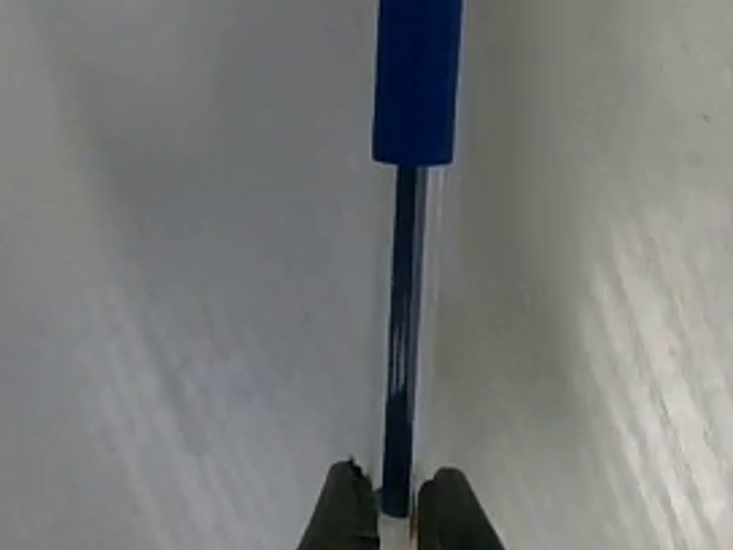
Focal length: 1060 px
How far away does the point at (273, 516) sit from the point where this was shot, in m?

It's 0.18 m away.

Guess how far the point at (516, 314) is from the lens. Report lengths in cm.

The point at (516, 314) sits about 17 cm away.

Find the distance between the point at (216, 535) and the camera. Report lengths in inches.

The depth is 7 in.

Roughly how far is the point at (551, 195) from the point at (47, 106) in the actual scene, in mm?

Just about 78 mm.

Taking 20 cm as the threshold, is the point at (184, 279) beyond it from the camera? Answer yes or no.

no

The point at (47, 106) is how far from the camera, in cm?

Depth: 17 cm.

